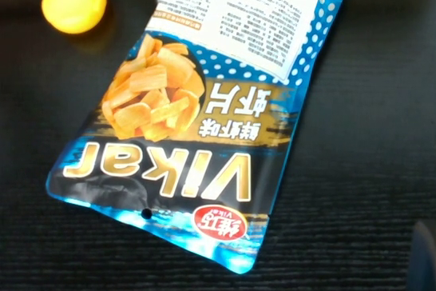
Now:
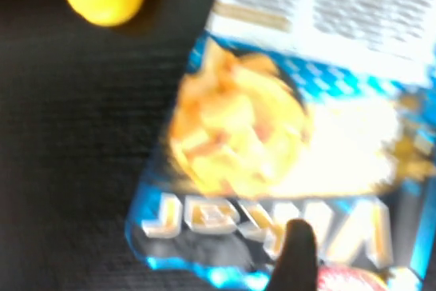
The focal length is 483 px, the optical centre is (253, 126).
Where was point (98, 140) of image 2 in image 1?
[40, 112]
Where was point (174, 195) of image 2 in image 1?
[96, 142]
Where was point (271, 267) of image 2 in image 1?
[163, 205]
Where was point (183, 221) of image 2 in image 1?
[98, 163]
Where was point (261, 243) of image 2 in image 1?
[157, 183]
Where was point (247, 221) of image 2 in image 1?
[149, 163]
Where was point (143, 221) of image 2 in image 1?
[65, 165]
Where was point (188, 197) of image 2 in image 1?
[106, 144]
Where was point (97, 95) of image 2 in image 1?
[47, 80]
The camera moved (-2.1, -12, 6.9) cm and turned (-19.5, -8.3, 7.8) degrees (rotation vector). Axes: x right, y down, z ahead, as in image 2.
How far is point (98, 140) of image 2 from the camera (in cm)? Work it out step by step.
Same point in image 1: (40, 112)
Lens distortion: small
With the camera's turn undone = (40, 112) rotated by (19.5, 8.3, -7.8) degrees = (98, -30)
Disparity in y = -30 − 140 = -170 px
Pixels from centre = -30 − 126 = -156 px
Depth = (focal length × move down − pixels from centre × move ahead) ÷ disparity = (483 × (-12) − (-156) × 6.9) ÷ (-170) = (-5796 − (-1076.4)) ÷ (-170) = -4719.6 ÷ (-170) = 27.8 cm
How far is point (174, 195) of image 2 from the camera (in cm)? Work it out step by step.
Same point in image 1: (96, 142)
Lens distortion: small
With the camera's turn undone = (96, 142) rotated by (19.5, 8.3, -7.8) degrees = (158, -7)
Disparity in y = -7 − 195 = -202 px
Pixels from centre = -7 − 126 = -133 px
Depth = (focal length × move down − pixels from centre × move ahead) ÷ disparity = (483 × (-12) − (-133) × 6.9) ÷ (-202) = (-5796 − (-917.7)) ÷ (-202) = -4878.3 ÷ (-202) = 24.2 cm
